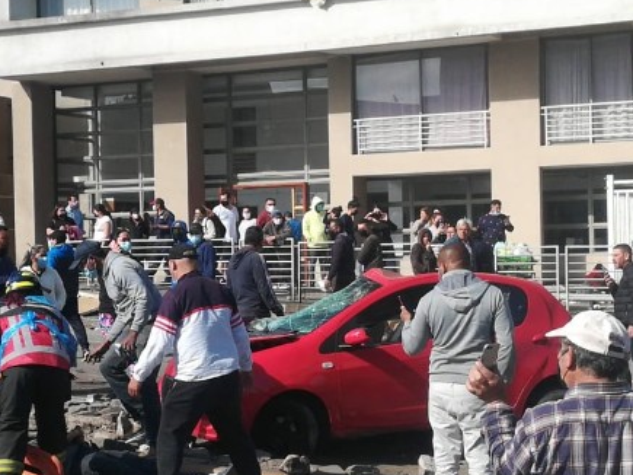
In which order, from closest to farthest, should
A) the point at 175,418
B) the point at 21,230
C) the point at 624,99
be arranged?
the point at 175,418
the point at 624,99
the point at 21,230

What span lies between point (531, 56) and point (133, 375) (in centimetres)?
2239

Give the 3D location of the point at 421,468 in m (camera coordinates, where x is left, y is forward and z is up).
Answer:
(-0.79, 10.20, -1.75)

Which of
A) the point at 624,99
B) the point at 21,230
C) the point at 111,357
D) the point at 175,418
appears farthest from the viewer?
the point at 21,230

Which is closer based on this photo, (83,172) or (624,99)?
(624,99)

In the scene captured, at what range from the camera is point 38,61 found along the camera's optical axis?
110ft

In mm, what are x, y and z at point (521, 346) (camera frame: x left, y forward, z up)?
(-1693, 11231, -898)

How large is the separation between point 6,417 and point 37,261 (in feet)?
13.5

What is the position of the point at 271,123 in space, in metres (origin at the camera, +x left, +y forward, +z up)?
(1.13, 33.67, 2.86)

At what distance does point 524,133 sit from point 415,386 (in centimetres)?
1978

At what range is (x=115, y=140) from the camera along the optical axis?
35497 millimetres

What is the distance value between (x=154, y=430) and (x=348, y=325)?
1.81m

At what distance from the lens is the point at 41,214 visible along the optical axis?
35.4 meters

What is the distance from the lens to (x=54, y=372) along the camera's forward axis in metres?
8.92

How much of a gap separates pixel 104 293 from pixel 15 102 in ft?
77.0

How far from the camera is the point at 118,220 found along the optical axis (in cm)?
3359

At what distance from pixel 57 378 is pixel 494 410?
4.88 meters

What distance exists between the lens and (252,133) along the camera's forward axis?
111 ft

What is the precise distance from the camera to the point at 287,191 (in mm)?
33752

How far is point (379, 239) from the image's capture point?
71.8 ft

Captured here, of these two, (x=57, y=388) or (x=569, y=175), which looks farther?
(x=569, y=175)

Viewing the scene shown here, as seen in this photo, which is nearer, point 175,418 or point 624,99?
point 175,418

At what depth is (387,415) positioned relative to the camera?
35.8 feet
